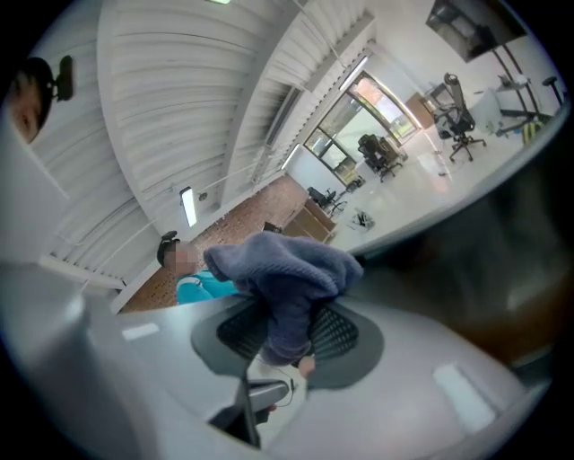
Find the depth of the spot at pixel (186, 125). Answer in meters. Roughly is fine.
It's roughly 1.21 m from the lens.

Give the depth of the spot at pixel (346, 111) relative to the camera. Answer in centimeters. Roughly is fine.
Its depth is about 341 cm.

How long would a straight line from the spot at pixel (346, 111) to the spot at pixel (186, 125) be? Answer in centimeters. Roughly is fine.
Around 453 cm, point to point.

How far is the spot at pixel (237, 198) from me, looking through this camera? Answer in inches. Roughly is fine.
Around 153 in.

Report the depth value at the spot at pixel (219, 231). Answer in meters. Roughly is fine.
Approximately 3.37 m.

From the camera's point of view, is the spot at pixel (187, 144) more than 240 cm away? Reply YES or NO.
NO

